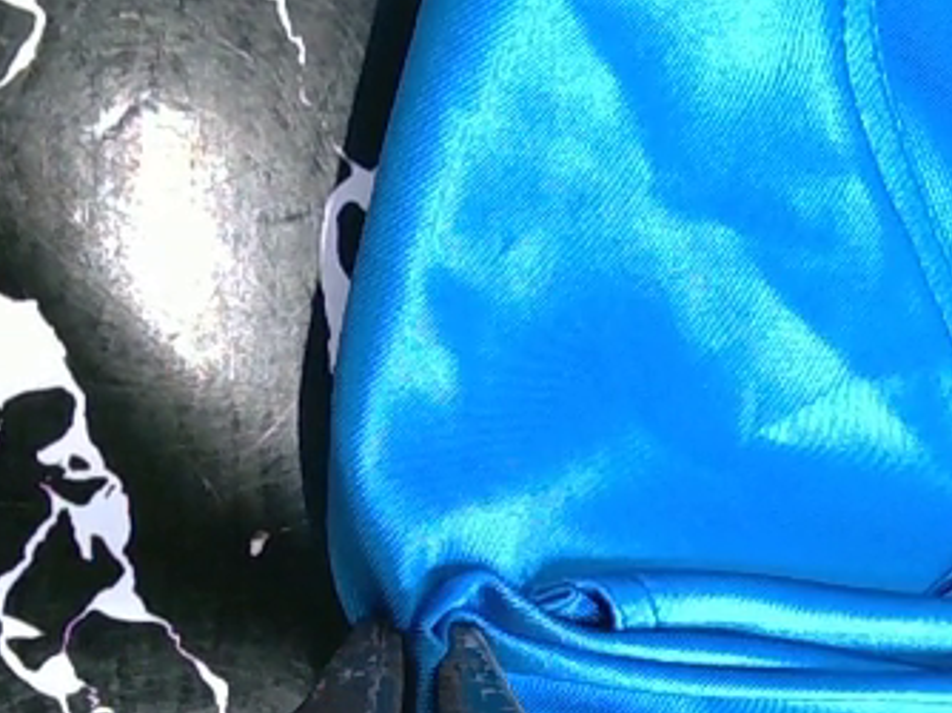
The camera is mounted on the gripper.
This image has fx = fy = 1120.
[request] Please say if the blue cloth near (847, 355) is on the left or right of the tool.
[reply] Right.
